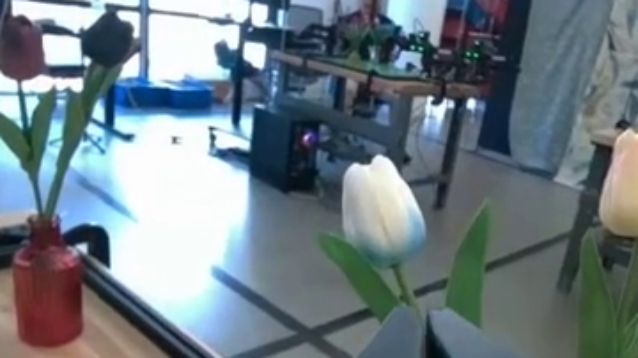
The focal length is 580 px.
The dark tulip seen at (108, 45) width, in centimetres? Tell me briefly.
roughly 4.3 cm

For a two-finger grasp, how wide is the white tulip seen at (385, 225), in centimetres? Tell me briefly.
Just about 3.0 cm.

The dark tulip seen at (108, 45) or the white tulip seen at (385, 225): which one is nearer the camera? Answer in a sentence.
The white tulip is nearer the lens.

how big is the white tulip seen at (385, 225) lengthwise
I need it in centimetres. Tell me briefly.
Around 4.3 cm long.

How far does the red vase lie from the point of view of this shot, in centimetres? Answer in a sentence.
I'd say 54.6 cm.

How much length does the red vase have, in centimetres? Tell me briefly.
Maybe 12.7 cm.

